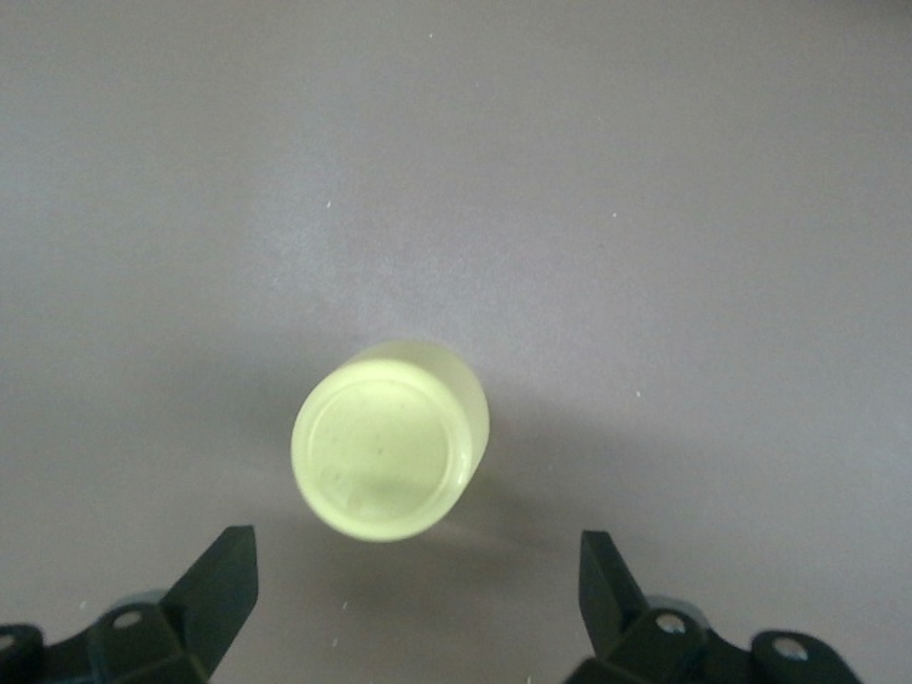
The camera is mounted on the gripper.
The yellow cup is roughly 2.2 inches across.
Seen from the camera, the yellow cup lies at a depth of 6.6 inches.
